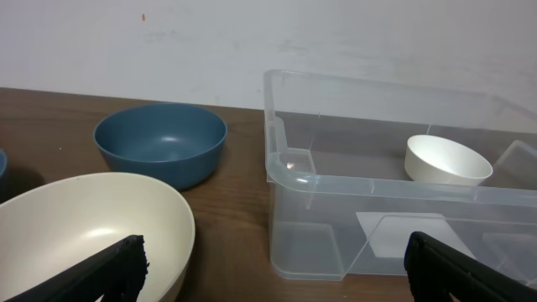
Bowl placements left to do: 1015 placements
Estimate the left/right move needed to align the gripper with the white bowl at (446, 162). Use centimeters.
Approximately 27.3 cm to the right.
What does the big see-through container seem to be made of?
Clear plastic
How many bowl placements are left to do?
1015 placements
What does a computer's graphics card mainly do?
It processes and produces the images shown on the screen.
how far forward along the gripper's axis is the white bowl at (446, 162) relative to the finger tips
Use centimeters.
Something like 29.8 cm.
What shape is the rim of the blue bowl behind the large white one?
Round
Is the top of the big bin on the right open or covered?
Open
